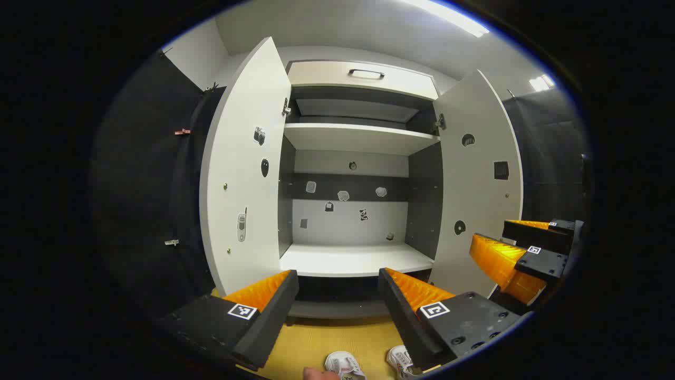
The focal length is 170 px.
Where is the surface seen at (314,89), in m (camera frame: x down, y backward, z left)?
(-0.359, -0.431, 0.072)

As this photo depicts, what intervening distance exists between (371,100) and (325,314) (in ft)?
2.672

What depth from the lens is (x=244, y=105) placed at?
19.6cm

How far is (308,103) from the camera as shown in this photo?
0.546m

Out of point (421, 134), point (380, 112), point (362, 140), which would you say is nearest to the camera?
point (421, 134)

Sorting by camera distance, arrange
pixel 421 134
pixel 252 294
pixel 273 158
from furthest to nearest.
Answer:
pixel 421 134 → pixel 273 158 → pixel 252 294

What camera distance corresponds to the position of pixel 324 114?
0.654 m

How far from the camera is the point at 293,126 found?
41.7 cm

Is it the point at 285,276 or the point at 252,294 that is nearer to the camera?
the point at 252,294

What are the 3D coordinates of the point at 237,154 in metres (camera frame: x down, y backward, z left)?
(-0.059, -0.206, 0.143)

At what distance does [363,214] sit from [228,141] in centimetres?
58.5

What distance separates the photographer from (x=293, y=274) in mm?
138

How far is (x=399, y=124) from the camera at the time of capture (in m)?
0.682

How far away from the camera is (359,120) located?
679 mm

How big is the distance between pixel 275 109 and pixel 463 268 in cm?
60.9

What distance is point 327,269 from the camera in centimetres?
42.2

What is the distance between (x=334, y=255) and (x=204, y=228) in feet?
1.510

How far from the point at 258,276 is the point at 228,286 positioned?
106mm

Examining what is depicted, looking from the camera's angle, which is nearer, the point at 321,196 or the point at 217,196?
the point at 217,196

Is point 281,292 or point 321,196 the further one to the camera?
point 321,196

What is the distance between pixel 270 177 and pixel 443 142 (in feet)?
1.577

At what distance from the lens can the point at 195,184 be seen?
26.68 inches

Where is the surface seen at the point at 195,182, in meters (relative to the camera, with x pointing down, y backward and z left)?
(-0.056, -0.679, 0.769)
